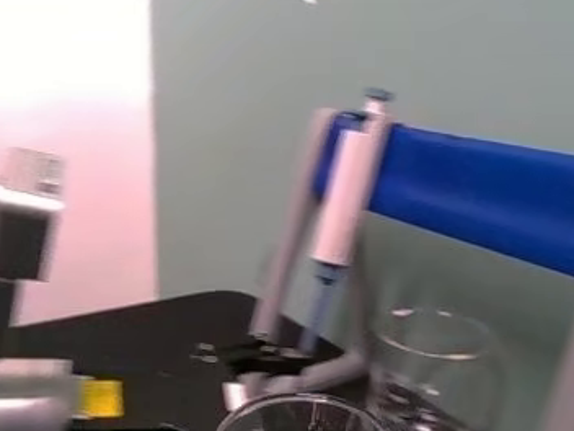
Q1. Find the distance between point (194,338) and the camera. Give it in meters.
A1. 0.722 metres.

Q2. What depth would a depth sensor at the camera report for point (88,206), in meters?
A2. 1.034 metres.

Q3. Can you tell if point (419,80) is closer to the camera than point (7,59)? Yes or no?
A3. Yes.

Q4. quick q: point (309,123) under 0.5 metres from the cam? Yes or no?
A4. No.

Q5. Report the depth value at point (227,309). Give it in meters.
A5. 0.805 metres.

